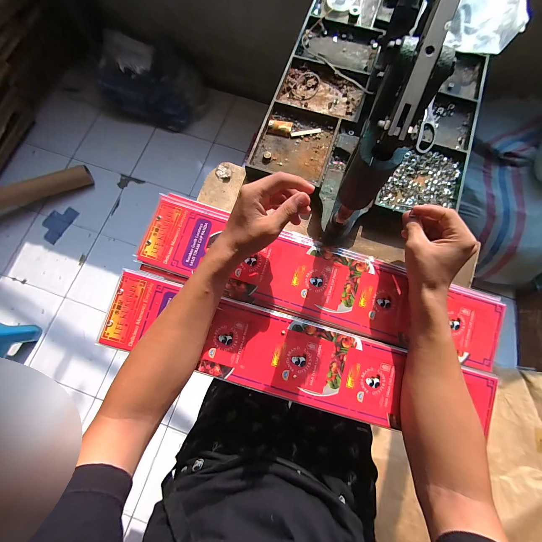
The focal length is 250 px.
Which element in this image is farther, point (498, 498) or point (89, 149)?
point (89, 149)

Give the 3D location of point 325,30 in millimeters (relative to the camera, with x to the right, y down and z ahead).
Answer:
(112, -496, 514)

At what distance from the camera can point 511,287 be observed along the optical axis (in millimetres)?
1128

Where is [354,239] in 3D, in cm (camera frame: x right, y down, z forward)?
(14.3, -5.4, 42.9)

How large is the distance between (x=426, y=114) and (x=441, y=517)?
22.52 inches

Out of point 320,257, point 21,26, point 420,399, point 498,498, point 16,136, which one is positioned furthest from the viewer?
point 16,136

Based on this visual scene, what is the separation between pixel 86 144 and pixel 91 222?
49.1 cm

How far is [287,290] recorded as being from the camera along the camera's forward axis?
0.40m

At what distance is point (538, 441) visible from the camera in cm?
91.5

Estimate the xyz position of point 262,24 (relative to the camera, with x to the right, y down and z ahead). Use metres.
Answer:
(-0.034, -1.025, 1.038)

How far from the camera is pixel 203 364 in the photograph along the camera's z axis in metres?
0.36

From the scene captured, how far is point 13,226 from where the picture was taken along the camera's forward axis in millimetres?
1365

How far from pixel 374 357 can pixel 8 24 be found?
6.527 feet

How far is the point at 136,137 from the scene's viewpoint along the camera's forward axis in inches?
54.62

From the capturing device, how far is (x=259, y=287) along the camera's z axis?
398 millimetres

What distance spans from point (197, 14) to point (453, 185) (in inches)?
57.00

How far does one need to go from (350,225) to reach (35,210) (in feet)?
5.49

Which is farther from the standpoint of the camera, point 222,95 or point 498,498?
point 222,95

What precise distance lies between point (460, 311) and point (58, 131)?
2062 millimetres

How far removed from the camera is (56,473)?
1277 millimetres

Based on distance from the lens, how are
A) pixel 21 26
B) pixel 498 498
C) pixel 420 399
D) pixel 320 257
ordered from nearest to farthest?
pixel 420 399, pixel 320 257, pixel 498 498, pixel 21 26

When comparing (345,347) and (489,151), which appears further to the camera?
(489,151)

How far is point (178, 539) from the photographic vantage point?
35.1 cm
